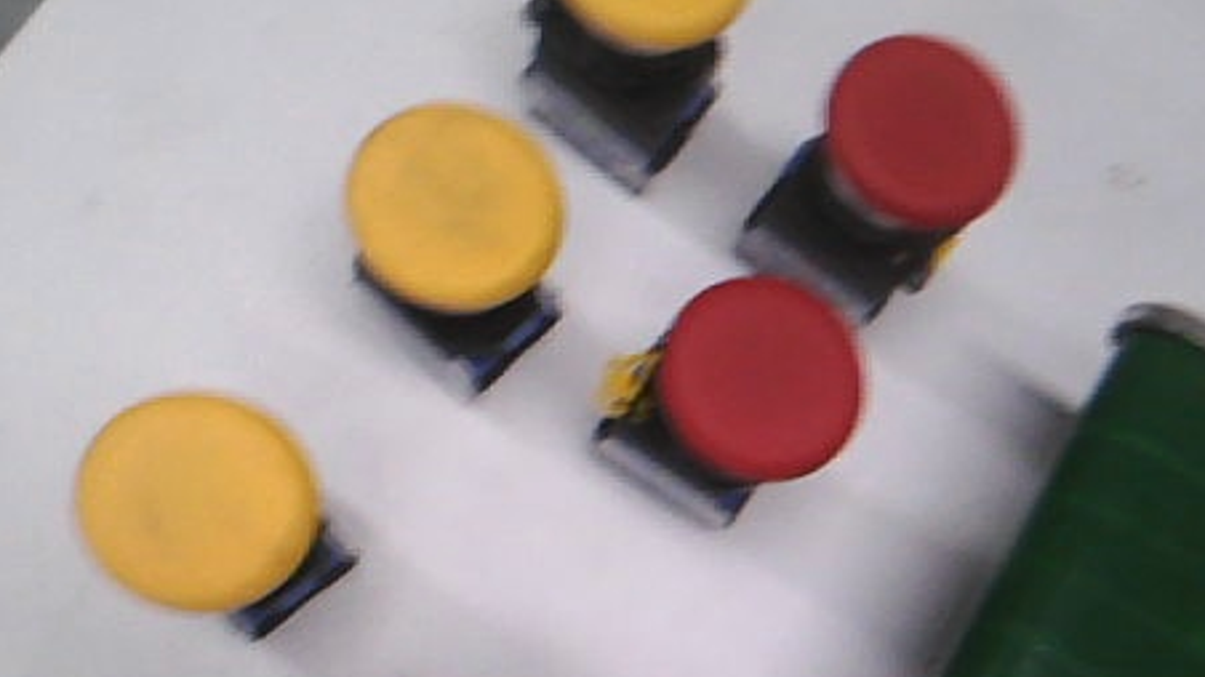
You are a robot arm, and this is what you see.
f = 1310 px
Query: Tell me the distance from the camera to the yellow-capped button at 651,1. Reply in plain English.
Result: Maybe 24.0 centimetres.
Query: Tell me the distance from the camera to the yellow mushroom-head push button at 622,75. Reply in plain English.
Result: 26.9 centimetres or so.
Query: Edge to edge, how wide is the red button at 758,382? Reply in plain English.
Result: Just about 3.7 centimetres.
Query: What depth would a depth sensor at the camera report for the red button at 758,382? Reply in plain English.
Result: Depth: 23.2 centimetres.
